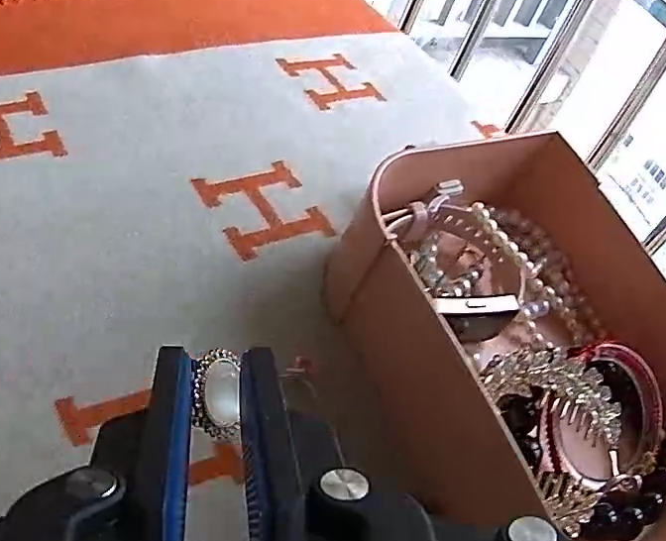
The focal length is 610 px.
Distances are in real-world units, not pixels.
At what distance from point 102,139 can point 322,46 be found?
0.508 feet

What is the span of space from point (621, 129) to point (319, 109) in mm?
476

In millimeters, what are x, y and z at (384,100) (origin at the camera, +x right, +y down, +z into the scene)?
(30, -91, 324)

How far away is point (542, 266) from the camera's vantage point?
0.875 feet

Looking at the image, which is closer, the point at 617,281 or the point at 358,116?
the point at 617,281

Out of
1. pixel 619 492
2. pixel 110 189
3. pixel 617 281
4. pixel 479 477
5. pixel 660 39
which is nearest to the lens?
pixel 479 477

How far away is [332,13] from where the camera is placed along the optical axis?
1.208 feet

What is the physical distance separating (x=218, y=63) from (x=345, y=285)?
14.9cm

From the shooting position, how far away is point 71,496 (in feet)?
0.24

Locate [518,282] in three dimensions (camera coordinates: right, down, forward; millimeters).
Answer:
(76, 6, 239)

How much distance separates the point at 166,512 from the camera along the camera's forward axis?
76 mm

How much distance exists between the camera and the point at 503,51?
0.74 meters

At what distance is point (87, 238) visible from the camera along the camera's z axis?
21.0 cm

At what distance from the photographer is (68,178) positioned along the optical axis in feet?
0.73

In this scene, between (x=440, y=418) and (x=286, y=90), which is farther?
(x=286, y=90)

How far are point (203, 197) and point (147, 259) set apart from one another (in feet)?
0.13

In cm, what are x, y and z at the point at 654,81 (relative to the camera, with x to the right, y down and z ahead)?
(36.0, -18.9, 57.6)

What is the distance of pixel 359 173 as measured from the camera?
11.04 inches

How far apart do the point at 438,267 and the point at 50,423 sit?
0.535 ft

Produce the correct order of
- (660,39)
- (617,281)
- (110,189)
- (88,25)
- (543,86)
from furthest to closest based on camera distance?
(543,86) > (660,39) > (88,25) > (617,281) > (110,189)

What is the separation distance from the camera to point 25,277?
19.2 centimetres

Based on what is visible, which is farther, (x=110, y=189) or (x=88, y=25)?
(x=88, y=25)

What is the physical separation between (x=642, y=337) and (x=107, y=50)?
0.29 metres
